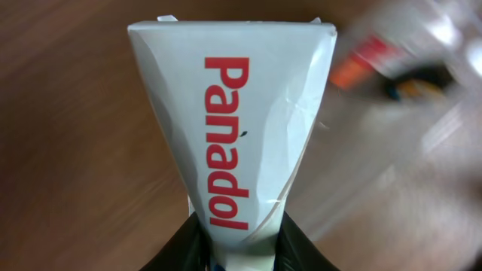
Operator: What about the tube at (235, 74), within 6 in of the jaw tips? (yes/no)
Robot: yes
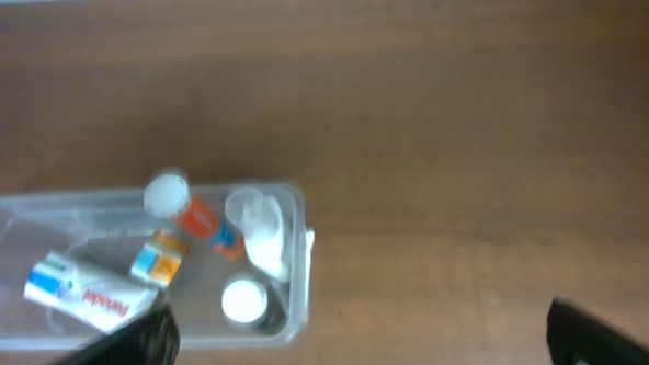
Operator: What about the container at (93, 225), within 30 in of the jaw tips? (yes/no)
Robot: yes
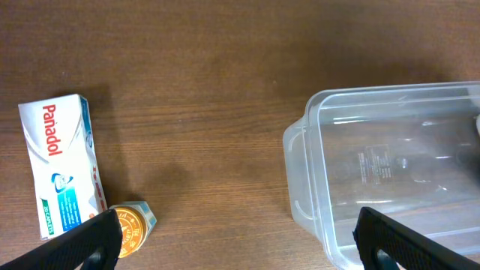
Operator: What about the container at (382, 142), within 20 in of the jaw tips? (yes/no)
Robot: yes
